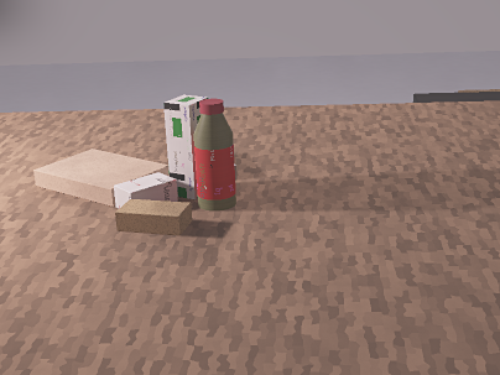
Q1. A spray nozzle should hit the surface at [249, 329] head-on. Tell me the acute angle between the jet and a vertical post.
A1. 0 deg

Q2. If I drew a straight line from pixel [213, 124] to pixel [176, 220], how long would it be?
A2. 0.133 meters

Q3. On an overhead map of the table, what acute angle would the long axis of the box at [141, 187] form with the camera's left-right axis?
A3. 40 deg

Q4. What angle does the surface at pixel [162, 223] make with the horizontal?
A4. 90 deg

